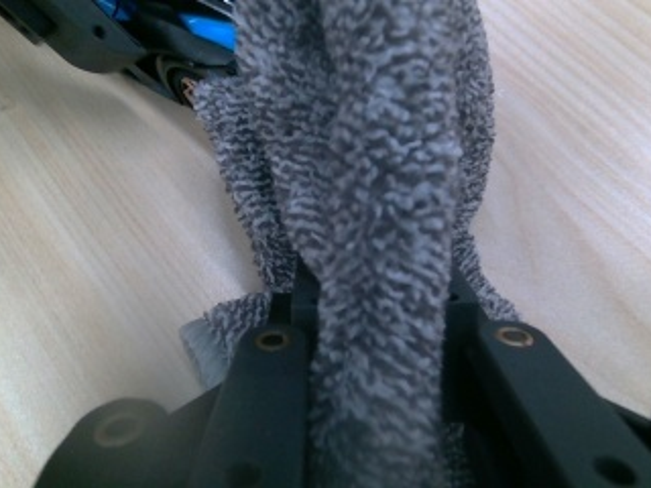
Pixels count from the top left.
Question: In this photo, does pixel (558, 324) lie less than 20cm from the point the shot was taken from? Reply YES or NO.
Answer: YES

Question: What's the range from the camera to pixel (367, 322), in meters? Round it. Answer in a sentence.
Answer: Pixel (367, 322) has a depth from the camera of 0.07m.

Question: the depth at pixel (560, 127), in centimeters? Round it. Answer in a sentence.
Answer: Pixel (560, 127) sits 15cm from the camera.

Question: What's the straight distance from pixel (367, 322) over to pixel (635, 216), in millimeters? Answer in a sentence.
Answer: Measured point to point, pixel (367, 322) and pixel (635, 216) are 113mm apart.

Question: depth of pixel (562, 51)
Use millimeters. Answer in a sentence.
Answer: The range from the camera to pixel (562, 51) is 158mm.

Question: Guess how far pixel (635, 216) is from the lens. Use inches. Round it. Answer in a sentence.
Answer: The distance from the camera to pixel (635, 216) is 5in.

